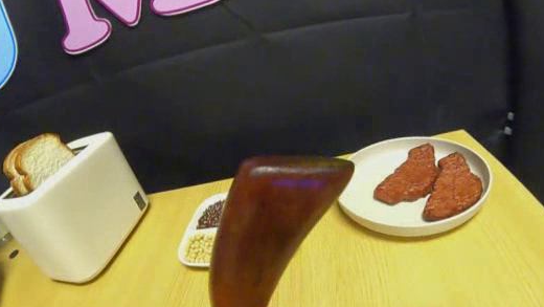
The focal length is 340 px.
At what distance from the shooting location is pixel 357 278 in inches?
11.67

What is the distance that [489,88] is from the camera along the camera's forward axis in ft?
1.987

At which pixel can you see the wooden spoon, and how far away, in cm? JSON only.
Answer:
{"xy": [268, 240], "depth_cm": 8.0}

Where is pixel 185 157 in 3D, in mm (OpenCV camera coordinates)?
(-174, 9, 664)

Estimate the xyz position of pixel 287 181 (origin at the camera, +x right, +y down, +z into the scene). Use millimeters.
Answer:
(3, 7, 75)

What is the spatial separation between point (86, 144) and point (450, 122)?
2.266 ft

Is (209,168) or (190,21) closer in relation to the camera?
(190,21)

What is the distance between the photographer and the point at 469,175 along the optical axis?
35.8cm

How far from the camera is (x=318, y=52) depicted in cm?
57.6

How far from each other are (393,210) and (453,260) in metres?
0.106

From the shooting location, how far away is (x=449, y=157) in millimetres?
401

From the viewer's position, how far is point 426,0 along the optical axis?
20.71 inches

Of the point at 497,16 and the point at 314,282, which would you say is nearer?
the point at 314,282

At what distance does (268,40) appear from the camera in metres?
0.564

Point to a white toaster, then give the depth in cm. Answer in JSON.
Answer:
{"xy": [75, 203], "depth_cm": 37.6}

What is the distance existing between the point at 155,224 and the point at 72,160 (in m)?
0.168

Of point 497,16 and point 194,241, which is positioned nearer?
point 194,241

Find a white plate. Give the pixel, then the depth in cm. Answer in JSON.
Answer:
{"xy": [375, 203], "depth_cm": 38.5}

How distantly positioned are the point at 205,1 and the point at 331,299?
54.5cm

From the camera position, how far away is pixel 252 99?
61.2 cm
